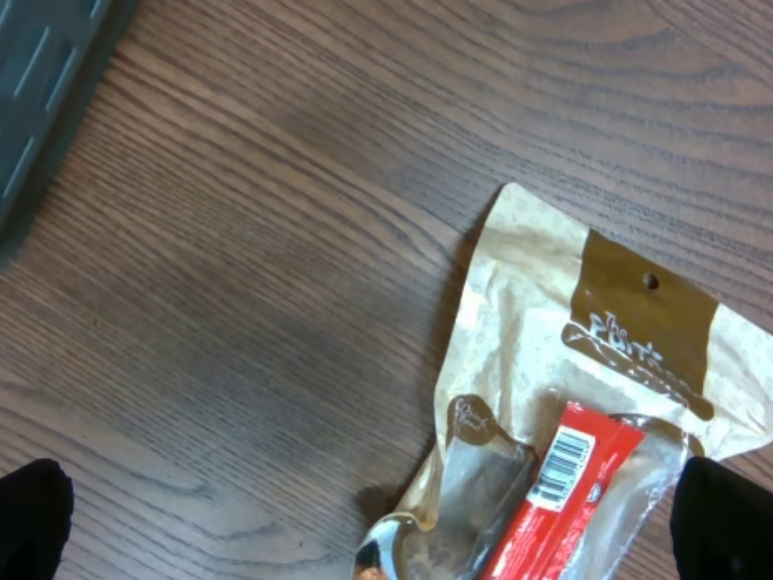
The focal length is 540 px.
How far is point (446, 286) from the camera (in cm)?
24.7
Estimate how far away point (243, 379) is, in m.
0.253
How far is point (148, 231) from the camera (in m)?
0.247
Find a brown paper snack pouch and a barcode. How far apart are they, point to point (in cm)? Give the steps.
Brown paper snack pouch: pixel (585, 329), depth ≈ 21.2 cm
Barcode: pixel (572, 446), depth ≈ 20.3 cm
Gap in the image plane ≈ 4.4 cm
Depth gap = 21.2 - 20.3 = 0.9 cm
Total distance = sqrt(gap in the image plane^2 + depth gap^2) = sqrt(4.4^2 + 0.9^2) = 4.5 cm
